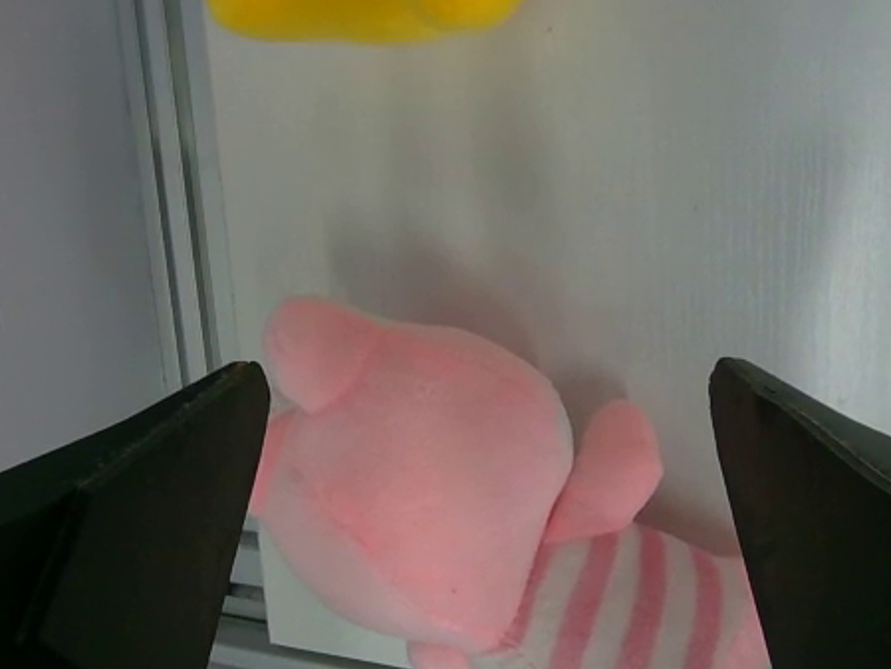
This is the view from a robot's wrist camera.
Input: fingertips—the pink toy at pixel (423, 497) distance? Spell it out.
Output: eight centimetres
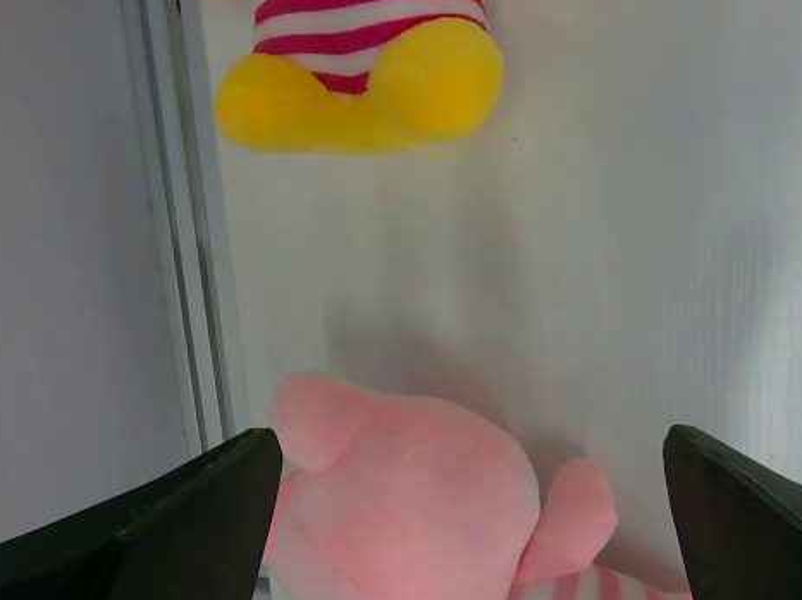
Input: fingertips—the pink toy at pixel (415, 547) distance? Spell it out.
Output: eight centimetres
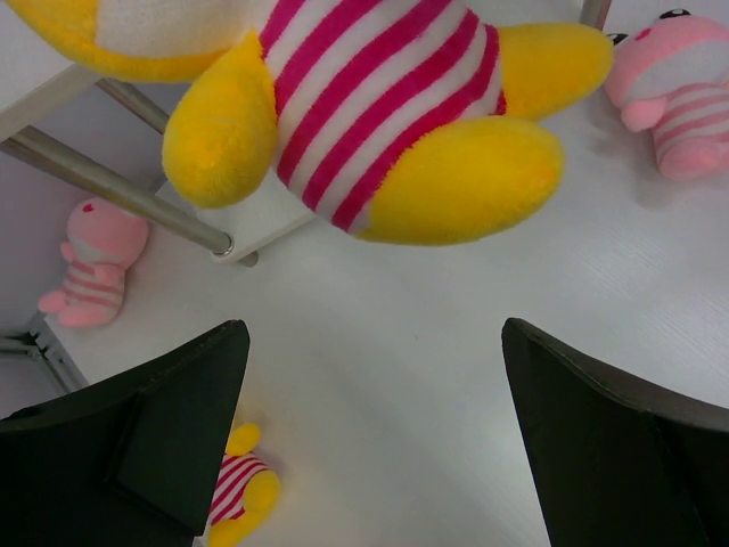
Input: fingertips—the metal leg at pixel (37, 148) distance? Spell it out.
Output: twenty-nine centimetres
